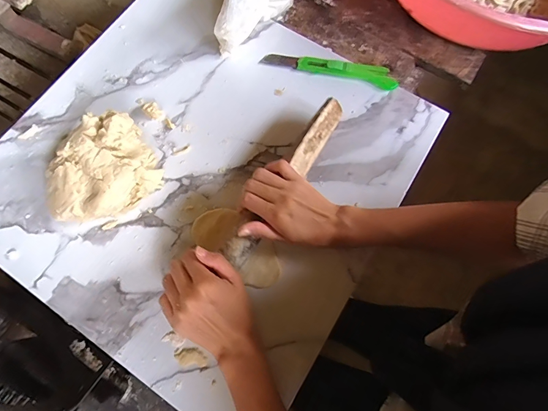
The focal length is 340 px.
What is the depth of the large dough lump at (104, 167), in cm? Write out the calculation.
Opposite edges: (45, 174), (163, 174)
Physical size across the view ≈ 14.2 cm
Size in the image = 163 - 45 = 118 px
Distance from the camera = focal length × physical size / size in the image = 340 × 14.2 / 118 = 40.9 cm
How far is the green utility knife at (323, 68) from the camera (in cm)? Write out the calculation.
Opposite edges: (265, 55), (398, 84)
Physical size across the view ≈ 19.8 cm
Size in the image = √((398 - 265)² + (84 - 55)²) = 136 px
Distance from the camera = focal length × physical size / size in the image = 340 × 19.8 / 136 = 49.5 cm
